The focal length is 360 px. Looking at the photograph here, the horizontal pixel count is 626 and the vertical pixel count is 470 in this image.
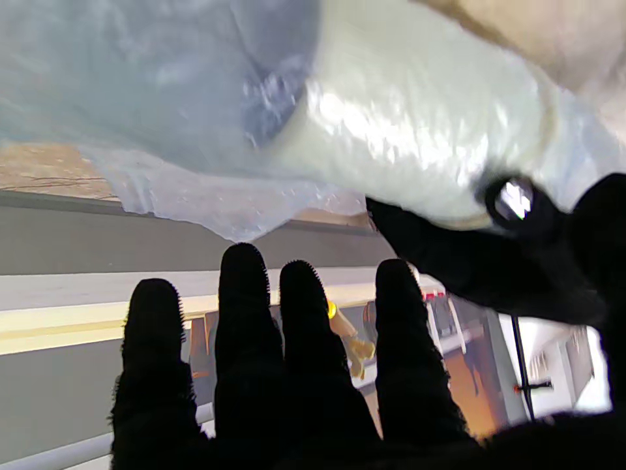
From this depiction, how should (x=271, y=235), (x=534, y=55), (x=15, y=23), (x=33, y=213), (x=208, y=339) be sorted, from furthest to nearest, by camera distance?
(x=271, y=235) > (x=208, y=339) > (x=33, y=213) > (x=534, y=55) > (x=15, y=23)

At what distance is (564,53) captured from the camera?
19.1 centimetres

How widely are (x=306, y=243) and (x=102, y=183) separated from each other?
33.2 cm

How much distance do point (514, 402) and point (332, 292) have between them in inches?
31.51

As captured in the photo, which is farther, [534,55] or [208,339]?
[208,339]

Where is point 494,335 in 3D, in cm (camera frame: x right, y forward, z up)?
(55.5, 107.2, -30.8)

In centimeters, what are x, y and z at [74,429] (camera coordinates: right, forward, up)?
(-22.1, 33.2, -17.9)

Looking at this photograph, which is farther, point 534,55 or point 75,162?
point 75,162

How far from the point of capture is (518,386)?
1.052 m

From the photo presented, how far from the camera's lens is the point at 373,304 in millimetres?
681

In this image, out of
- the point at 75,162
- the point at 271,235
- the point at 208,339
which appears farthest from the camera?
the point at 271,235

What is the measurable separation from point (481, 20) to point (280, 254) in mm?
441

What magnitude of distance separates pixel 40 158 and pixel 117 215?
0.458ft

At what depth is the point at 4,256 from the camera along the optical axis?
1.096ft

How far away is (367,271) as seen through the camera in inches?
28.18

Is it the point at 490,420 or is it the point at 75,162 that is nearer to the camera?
the point at 75,162

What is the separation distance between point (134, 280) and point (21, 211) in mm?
123

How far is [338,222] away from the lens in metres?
0.667

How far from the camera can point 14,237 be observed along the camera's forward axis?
1.125 feet

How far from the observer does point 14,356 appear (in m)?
0.319

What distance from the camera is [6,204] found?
348 millimetres

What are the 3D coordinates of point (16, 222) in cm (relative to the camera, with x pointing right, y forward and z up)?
(-28.6, 34.9, 1.2)

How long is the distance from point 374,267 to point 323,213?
0.216m
